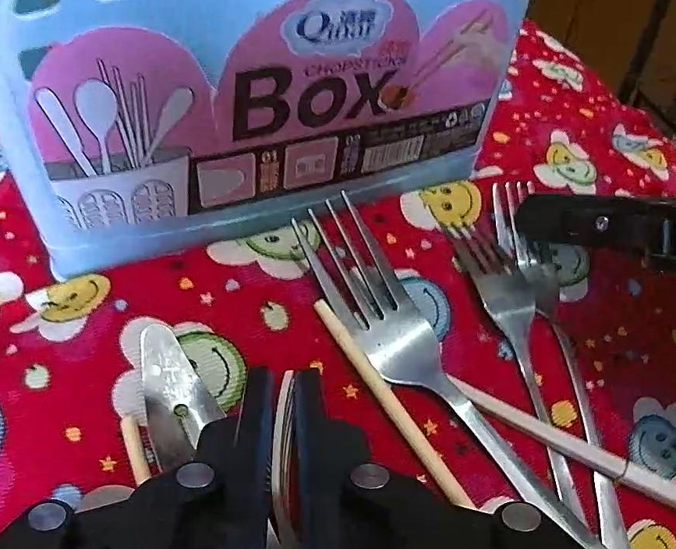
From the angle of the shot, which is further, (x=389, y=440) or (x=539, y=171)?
(x=539, y=171)

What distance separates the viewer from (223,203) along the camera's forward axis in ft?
0.506

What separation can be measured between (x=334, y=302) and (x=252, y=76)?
0.072 metres

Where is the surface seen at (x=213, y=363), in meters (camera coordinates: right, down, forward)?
(-0.035, 0.026, 0.134)

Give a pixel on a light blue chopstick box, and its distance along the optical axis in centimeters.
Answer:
(221, 73), 11.5 centimeters

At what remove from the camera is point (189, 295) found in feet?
0.467

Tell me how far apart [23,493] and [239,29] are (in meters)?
0.139

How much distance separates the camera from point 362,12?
0.114 metres

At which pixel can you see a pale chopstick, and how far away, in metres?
(618, 475), 0.127 metres

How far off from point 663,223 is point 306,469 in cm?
11.5

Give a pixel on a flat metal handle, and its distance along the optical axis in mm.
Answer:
[174,393], 127 mm

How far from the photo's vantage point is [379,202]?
0.600ft

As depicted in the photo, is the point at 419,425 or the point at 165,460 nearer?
the point at 165,460

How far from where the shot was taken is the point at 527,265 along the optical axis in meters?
0.178

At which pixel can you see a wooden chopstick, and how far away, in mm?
[391,410], 133 mm

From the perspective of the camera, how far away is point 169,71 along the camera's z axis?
109 mm

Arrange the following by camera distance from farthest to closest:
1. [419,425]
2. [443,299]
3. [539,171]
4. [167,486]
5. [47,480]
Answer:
1. [539,171]
2. [443,299]
3. [419,425]
4. [47,480]
5. [167,486]

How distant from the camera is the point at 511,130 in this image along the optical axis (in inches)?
10.03

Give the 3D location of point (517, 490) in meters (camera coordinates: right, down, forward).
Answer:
(0.054, 0.064, 0.126)

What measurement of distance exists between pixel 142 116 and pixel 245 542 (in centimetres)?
10.6

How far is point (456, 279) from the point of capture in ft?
0.563
